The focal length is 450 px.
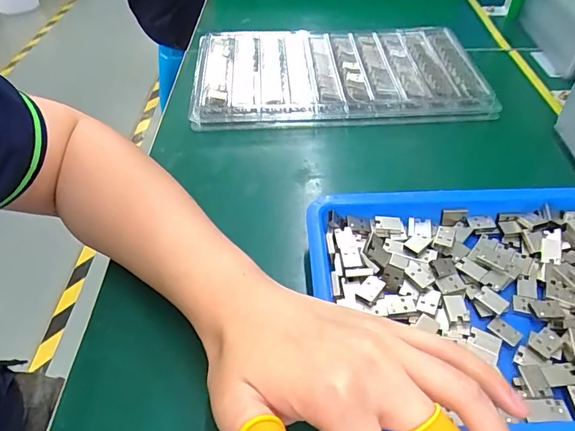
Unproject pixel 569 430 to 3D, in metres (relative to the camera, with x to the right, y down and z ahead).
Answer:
(0.132, 0.100, 0.209)

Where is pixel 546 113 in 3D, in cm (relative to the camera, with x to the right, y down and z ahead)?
(25.7, -10.1, 44.4)

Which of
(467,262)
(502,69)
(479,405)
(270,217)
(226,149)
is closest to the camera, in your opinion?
(479,405)

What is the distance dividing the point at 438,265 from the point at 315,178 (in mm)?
131

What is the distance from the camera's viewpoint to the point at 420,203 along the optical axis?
322 millimetres

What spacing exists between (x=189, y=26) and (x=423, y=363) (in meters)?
1.149

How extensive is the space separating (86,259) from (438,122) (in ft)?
3.667

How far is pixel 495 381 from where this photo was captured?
19.1 cm

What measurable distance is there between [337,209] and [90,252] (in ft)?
3.678

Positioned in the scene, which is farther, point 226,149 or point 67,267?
point 67,267

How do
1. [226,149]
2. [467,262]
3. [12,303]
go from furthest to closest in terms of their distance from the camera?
1. [12,303]
2. [226,149]
3. [467,262]

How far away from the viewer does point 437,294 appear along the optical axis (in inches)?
10.97

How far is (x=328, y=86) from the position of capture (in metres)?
0.456

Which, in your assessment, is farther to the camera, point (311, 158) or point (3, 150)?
point (311, 158)

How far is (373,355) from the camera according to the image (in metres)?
0.185

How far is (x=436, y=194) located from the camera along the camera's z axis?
1.056 ft

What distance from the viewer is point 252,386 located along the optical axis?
0.591ft

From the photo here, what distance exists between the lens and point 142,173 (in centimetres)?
31.1

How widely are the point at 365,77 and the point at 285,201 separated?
17.8cm

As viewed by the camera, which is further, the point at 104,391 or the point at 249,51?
the point at 249,51

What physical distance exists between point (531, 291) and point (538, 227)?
0.047m

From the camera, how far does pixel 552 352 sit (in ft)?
0.826

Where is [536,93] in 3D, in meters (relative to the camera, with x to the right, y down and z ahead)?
(0.263, -0.129, 0.473)
